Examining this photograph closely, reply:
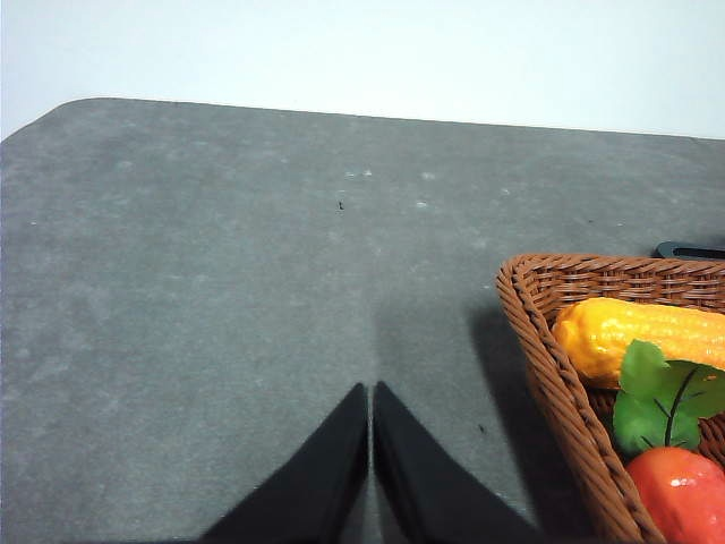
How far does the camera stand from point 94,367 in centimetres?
28.6

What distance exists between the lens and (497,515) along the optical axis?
73mm

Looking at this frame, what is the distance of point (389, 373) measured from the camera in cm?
30.3

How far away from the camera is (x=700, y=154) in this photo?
711 mm

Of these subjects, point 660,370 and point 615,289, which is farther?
point 615,289

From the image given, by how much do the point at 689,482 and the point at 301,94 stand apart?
64.8 centimetres

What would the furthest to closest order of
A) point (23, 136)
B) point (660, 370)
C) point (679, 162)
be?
1. point (679, 162)
2. point (23, 136)
3. point (660, 370)

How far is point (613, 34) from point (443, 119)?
9.68 inches

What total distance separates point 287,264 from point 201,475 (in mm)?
182

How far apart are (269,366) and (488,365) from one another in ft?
0.435

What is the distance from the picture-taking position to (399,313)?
35.3 centimetres

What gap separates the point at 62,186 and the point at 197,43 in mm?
302

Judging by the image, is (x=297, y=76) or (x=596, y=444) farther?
(x=297, y=76)

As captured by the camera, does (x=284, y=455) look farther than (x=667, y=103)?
No

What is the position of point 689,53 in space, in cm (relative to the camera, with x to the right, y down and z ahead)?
(43.1, -30.0, 71.2)

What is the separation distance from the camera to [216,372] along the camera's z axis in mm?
291

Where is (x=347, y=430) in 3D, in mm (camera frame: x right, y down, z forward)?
(-6, 31, 100)

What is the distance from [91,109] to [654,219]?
66.9 centimetres

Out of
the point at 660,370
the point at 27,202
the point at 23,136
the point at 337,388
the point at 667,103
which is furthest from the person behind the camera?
the point at 667,103

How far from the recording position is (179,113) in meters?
0.663

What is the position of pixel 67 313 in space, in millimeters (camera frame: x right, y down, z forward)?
(-192, 26, 321)

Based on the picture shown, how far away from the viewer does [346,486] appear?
0.271 feet

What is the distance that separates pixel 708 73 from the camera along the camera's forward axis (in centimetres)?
72.9
